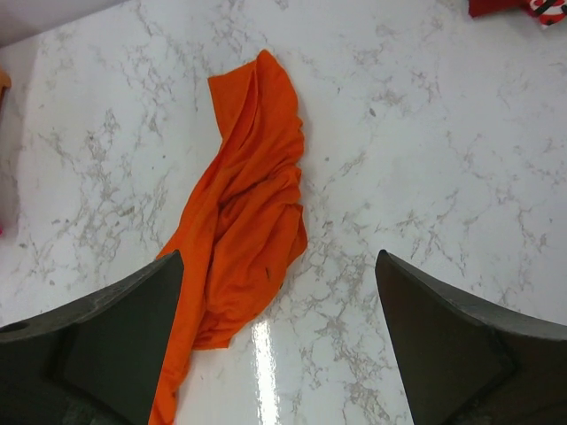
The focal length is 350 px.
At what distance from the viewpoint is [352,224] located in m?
0.395

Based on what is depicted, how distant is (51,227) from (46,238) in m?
0.018

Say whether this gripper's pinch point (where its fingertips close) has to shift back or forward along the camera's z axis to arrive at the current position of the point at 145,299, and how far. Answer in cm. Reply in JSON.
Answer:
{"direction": "back", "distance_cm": 3.9}

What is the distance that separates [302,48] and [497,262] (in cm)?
36.4

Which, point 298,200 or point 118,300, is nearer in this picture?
point 118,300

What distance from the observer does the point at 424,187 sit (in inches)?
15.12

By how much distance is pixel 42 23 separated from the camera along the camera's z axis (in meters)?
0.642

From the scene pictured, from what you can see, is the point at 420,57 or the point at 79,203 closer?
the point at 420,57

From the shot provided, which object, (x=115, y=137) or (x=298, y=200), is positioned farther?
(x=115, y=137)

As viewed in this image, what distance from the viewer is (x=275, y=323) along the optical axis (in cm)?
38.7

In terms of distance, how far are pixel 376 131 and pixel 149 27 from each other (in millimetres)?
431

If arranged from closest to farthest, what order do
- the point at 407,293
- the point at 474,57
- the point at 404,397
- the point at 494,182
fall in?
the point at 407,293
the point at 404,397
the point at 494,182
the point at 474,57

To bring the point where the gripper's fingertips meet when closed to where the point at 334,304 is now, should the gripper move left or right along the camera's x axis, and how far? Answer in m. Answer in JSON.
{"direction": "right", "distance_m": 0.059}

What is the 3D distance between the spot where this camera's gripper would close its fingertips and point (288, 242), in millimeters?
226

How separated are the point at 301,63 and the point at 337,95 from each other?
7.6 cm

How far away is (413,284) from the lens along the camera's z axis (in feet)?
0.353

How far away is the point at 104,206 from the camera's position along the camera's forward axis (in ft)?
1.635

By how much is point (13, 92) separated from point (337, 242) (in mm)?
653

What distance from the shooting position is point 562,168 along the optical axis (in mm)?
352

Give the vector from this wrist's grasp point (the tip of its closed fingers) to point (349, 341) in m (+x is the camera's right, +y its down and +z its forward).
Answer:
(0.073, 0.113, 0.212)

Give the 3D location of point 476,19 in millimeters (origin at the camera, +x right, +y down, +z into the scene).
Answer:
(240, -239, 423)

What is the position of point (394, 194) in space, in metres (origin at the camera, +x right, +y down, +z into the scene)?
(0.128, -0.021, 0.391)

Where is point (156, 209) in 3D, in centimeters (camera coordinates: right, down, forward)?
(-17.1, -0.5, 47.2)

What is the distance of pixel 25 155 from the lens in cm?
57.4

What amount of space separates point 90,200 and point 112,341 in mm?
485

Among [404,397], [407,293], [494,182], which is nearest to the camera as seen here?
[407,293]

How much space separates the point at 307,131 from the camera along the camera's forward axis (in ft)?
1.451
